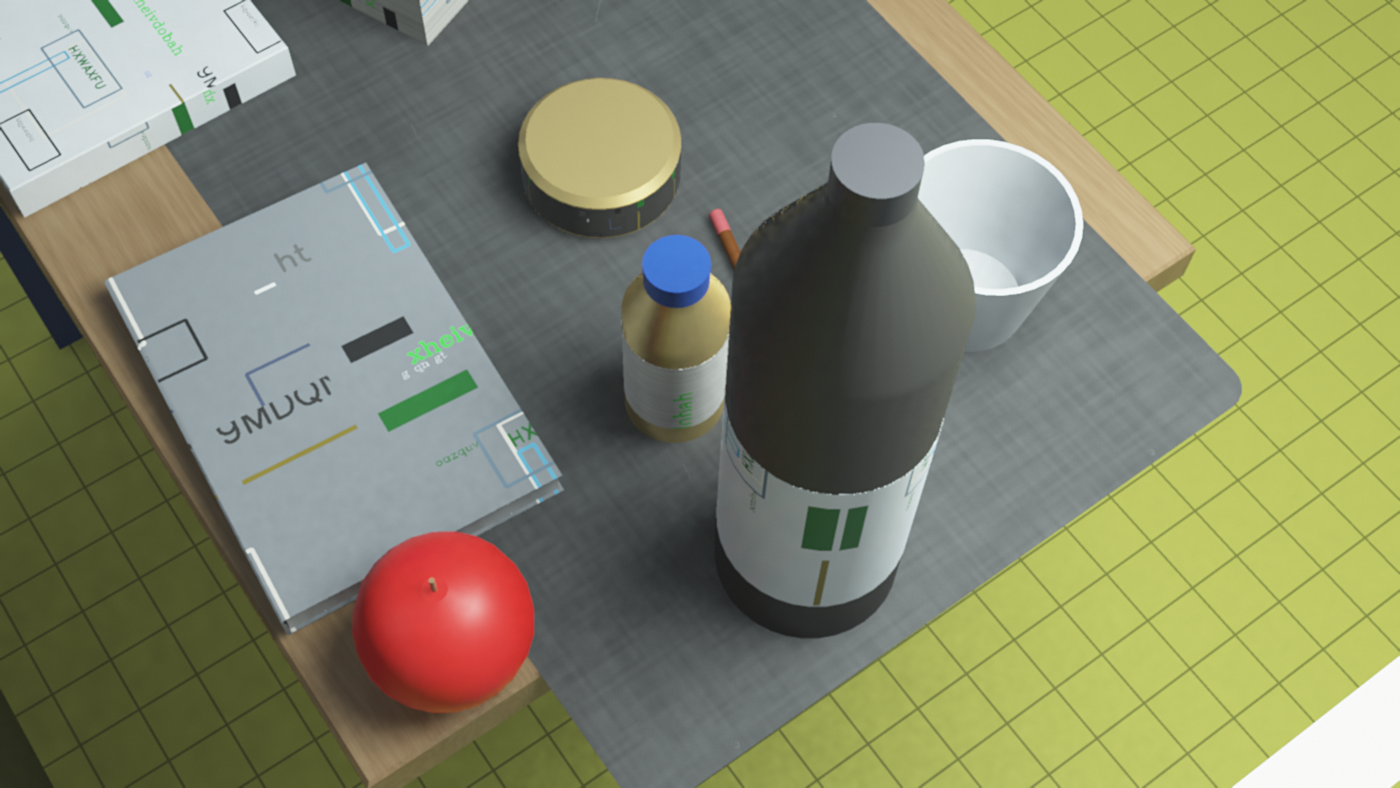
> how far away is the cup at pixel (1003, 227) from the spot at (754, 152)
About 0.144 m
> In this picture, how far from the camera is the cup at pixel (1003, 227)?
About 0.883 m
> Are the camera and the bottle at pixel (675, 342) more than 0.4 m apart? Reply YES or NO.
YES
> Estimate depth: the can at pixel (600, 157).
About 0.889 m
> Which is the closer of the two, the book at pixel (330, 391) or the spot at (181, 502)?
The book at pixel (330, 391)
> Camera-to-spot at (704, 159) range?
About 0.933 m
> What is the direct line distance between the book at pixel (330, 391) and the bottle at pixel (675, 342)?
About 0.185 m
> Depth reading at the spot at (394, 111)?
About 0.944 m
